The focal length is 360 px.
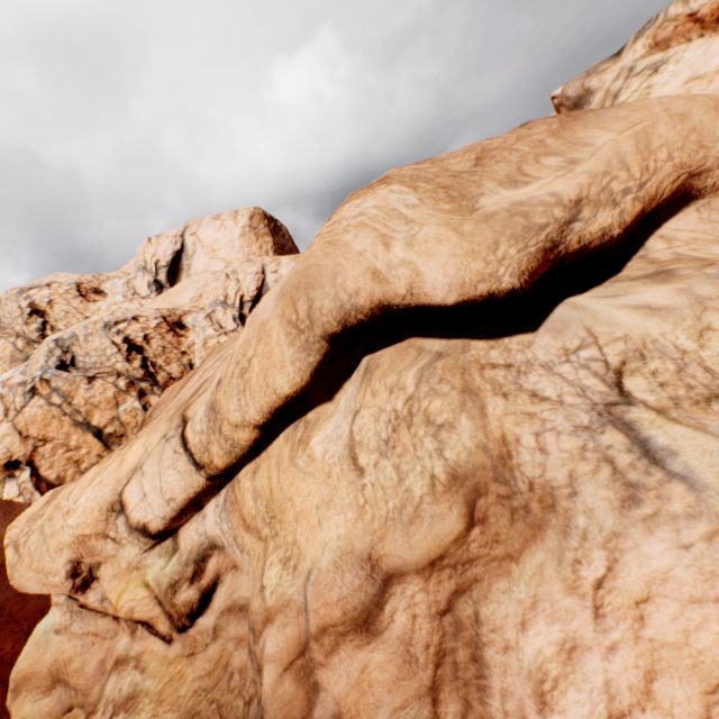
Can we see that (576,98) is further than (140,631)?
Yes

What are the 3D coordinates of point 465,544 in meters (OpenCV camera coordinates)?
(1.68, 2.92, 5.68)

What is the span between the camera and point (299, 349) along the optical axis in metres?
6.76

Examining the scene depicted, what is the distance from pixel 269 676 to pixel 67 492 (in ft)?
21.5

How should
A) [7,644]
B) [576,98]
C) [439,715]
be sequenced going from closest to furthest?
[439,715]
[7,644]
[576,98]

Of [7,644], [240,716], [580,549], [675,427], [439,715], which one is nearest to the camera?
[580,549]

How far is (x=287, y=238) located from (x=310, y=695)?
78.2 m

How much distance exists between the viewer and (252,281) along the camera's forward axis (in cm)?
4462

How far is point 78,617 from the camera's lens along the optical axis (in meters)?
9.43

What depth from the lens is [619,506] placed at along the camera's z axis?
4242 millimetres

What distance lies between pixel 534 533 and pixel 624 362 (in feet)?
10.3

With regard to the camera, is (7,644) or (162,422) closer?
(162,422)

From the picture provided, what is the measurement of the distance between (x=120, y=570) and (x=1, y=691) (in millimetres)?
10003

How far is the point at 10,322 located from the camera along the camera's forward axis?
218ft

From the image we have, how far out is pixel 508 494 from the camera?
5379mm

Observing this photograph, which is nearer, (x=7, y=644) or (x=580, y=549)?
(x=580, y=549)

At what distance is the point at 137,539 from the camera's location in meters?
8.40

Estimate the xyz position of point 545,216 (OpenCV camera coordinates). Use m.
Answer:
(2.97, -2.29, 5.75)

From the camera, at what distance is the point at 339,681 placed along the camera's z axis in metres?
5.74

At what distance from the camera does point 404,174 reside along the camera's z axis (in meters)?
7.44

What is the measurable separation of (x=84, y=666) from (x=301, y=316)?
427 inches

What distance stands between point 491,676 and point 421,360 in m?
4.75

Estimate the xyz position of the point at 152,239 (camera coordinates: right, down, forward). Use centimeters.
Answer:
(-4299, -2482, 7456)
